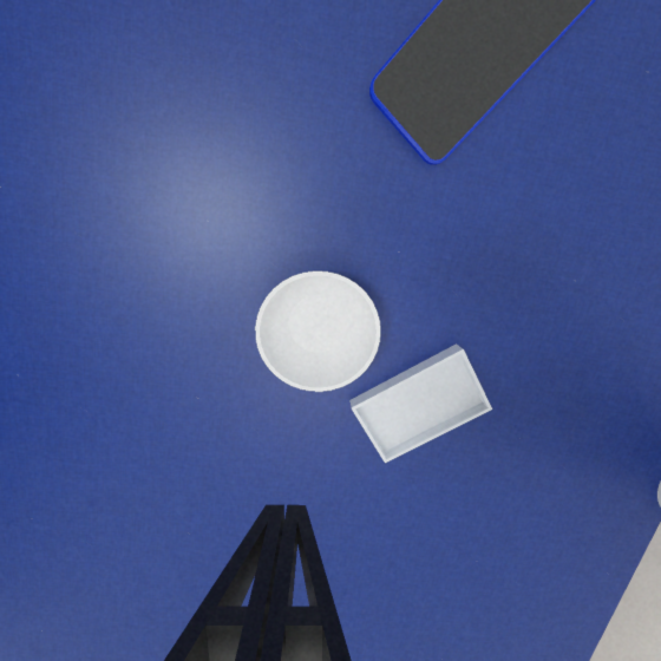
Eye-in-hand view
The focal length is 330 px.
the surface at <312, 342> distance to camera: 292 millimetres
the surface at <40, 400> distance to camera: 302 millimetres
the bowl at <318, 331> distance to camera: 289 millimetres
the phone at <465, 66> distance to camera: 236 millimetres
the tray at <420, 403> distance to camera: 312 millimetres
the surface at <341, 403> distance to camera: 313 millimetres
